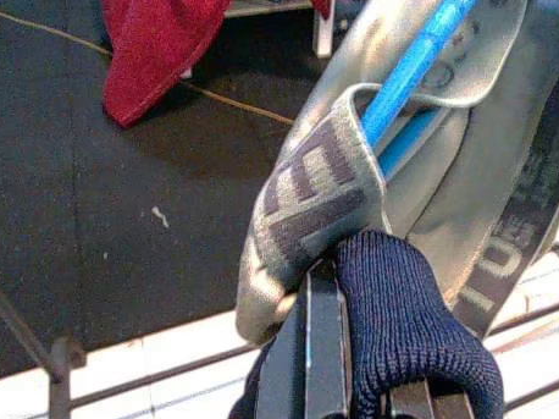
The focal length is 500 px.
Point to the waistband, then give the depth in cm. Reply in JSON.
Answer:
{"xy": [314, 189], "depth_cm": 9.6}

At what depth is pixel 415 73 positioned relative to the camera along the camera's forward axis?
0.098m

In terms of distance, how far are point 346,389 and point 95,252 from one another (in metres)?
1.056

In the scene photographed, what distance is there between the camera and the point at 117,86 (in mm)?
1268

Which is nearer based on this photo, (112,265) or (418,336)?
(418,336)

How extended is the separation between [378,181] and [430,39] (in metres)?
0.034

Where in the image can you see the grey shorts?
(454, 114)

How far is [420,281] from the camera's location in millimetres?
83

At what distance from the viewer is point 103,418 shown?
33.18 inches

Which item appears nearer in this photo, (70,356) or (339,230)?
(339,230)

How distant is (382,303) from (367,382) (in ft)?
0.045

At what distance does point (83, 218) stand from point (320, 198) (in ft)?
3.615

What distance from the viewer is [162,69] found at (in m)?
1.224

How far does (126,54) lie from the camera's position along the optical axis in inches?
48.20

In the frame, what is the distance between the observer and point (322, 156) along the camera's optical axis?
9.6 centimetres

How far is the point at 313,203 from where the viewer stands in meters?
0.096

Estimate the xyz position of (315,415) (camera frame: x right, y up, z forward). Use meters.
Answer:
(0.005, -0.026, 0.065)

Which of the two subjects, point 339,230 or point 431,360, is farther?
point 339,230

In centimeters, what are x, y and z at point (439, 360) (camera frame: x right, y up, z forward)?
(2.2, -2.1, 6.8)
